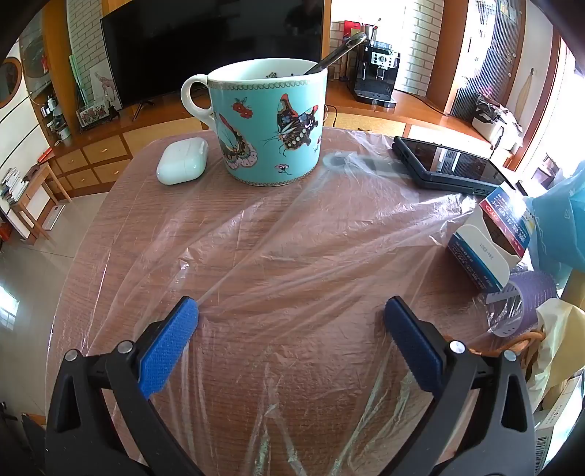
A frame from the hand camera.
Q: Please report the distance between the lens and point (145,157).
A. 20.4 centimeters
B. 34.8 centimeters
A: A.
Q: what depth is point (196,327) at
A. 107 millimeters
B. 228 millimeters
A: A.
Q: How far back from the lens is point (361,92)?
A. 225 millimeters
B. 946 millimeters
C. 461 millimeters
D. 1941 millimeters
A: B.
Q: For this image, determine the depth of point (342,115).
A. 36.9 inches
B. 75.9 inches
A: A.
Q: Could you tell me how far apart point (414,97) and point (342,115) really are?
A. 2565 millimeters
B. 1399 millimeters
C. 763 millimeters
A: C.
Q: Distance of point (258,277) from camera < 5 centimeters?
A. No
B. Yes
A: A.
